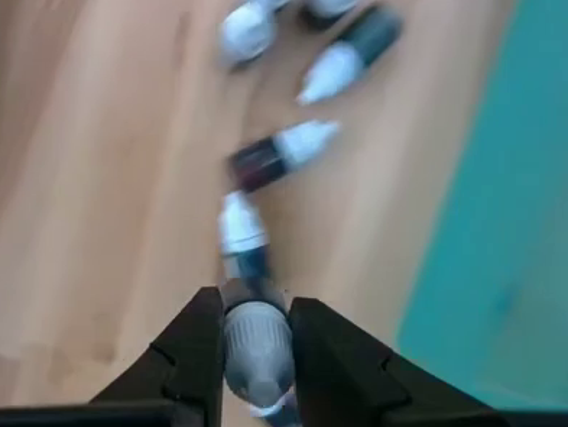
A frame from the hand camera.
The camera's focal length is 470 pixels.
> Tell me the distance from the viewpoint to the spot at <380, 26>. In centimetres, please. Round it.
20
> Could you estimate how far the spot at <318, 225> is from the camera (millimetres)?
223
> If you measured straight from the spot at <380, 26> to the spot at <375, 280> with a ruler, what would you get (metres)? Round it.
0.11
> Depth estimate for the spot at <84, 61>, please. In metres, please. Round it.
0.19
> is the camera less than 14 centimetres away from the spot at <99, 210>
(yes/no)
No
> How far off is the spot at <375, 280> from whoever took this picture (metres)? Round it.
0.23
